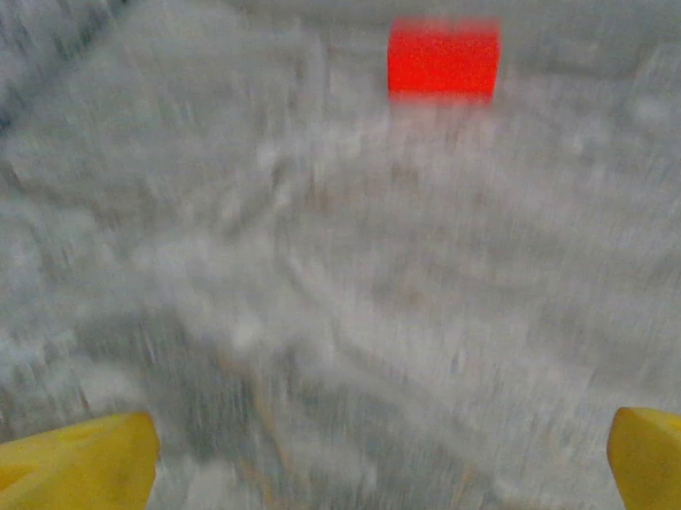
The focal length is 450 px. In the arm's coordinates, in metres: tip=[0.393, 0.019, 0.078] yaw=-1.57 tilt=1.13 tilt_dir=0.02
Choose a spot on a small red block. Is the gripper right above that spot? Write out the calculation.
Small red block: at (443, 60)
Going straight down, the gripper lands at: (386, 501)
Gap right in the picture ≈ 0.034 m
Gap up in the picture ≈ 0.212 m
Picture right, in the arm's axes = (cos(yaw), sin(yaw)) = (cos(-1.57), sin(-1.57)) = (0.001, -1.000)
Picture up, in the arm's axes = (-sin(yaw), cos(yaw)) = (1.000, 0.001)
Move = gap right · picture right + gap up · picture up = 0.034 · (0.001, -1.000) + 0.212 · (1.000, 0.001) = (0.212, -0.034) m
New position = tip + move = (0.393, 0.019) + (0.212, -0.034) = (0.605, -0.015) m
Distance to move = √(0.212² + (-0.034)²) = 0.215 m
Lined up (within 0.02 m)? 0.215 ≥ 0.02, so no
